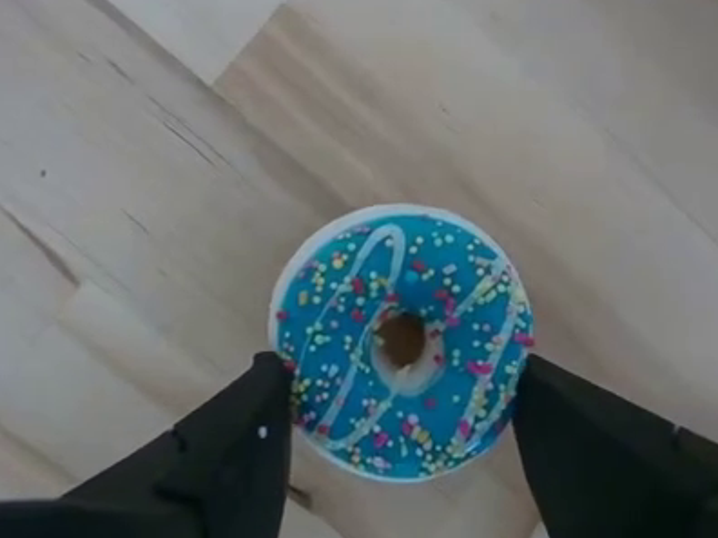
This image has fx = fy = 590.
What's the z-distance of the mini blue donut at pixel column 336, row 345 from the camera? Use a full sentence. The range from the camera to the mini blue donut at pixel column 336, row 345 is 9.5 centimetres.
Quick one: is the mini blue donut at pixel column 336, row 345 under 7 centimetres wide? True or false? True.
